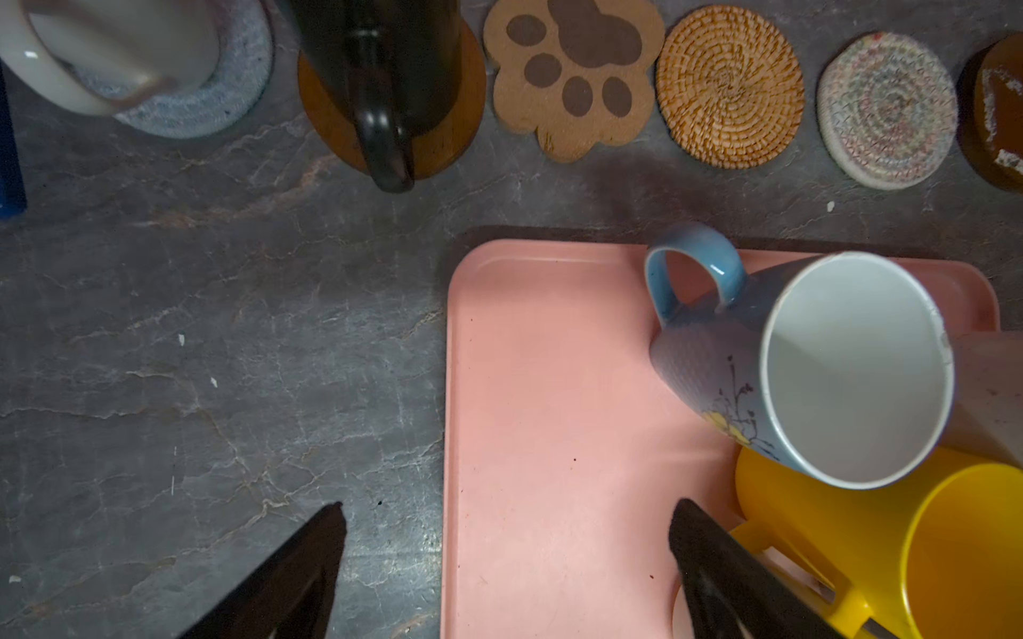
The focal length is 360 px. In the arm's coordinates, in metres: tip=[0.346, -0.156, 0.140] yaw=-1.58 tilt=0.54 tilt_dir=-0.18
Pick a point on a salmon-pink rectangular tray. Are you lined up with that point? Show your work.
Salmon-pink rectangular tray: at (577, 451)
Spot straight below the gripper: (483, 420)
Error right in the image: about 0.059 m
Error up in the image: about -0.018 m
Image right, in the arm's axes = (cos(yaw), sin(yaw)) = (cos(-1.58), sin(-1.58)) = (-0.009, -1.000)
Image up, in the arm's axes = (-sin(yaw), cos(yaw)) = (1.000, -0.009)
Move = error right * image right + error up * image up = 0.059 * (-0.009, -1.000) + (-0.018) * (1.000, -0.009) = (-0.019, -0.059) m
New position = tip + move = (0.346, -0.156) + (-0.019, -0.059) = (0.327, -0.215) m
Length of the move = sqrt((-0.019)^2 + (-0.059)^2) = 0.062 m
Lined up (within 0.02 m)? 0.062 >= 0.02, so no
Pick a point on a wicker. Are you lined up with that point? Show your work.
Wicker: at (730, 76)
Spot straight below the gripper: (483, 420)
Error right in the image: about 0.166 m
Error up in the image: about 0.214 m
Image right, in the arm's axes = (cos(yaw), sin(yaw)) = (cos(-1.58), sin(-1.58)) = (-0.009, -1.000)
Image up, in the arm's axes = (-sin(yaw), cos(yaw)) = (1.000, -0.009)
Move = error right * image right + error up * image up = 0.166 * (-0.009, -1.000) + 0.214 * (1.000, -0.009) = (0.213, -0.168) m
New position = tip + move = (0.346, -0.156) + (0.213, -0.168) = (0.559, -0.324) m
Length of the move = sqrt(0.213^2 + (-0.168)^2) = 0.271 m
Lined up (within 0.02 m)? 0.271 >= 0.02, so no
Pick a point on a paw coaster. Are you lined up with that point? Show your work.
Paw coaster: at (573, 51)
Spot straight below the gripper: (483, 420)
Error right in the image: about 0.057 m
Error up in the image: about 0.220 m
Image right, in the arm's axes = (cos(yaw), sin(yaw)) = (cos(-1.58), sin(-1.58)) = (-0.009, -1.000)
Image up, in the arm's axes = (-sin(yaw), cos(yaw)) = (1.000, -0.009)
Move = error right * image right + error up * image up = 0.057 * (-0.009, -1.000) + 0.220 * (1.000, -0.009) = (0.219, -0.059) m
New position = tip + move = (0.346, -0.156) + (0.219, -0.059) = (0.565, -0.215) m
Length of the move = sqrt(0.219^2 + (-0.059)^2) = 0.227 m
Lined up (within 0.02 m)? 0.227 >= 0.02, so no
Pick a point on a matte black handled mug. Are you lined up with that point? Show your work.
Matte black handled mug: at (381, 49)
Spot straight below the gripper: (483, 420)
Error right in the image: about -0.043 m
Error up in the image: about 0.150 m
Image right, in the arm's axes = (cos(yaw), sin(yaw)) = (cos(-1.58), sin(-1.58)) = (-0.009, -1.000)
Image up, in the arm's axes = (-sin(yaw), cos(yaw)) = (1.000, -0.009)
Move = error right * image right + error up * image up = -0.043 * (-0.009, -1.000) + 0.150 * (1.000, -0.009) = (0.150, 0.042) m
New position = tip + move = (0.346, -0.156) + (0.150, 0.042) = (0.496, -0.114) m
Length of the move = sqrt(0.150^2 + 0.042^2) = 0.156 m
Lined up (within 0.02 m)? 0.156 >= 0.02, so no
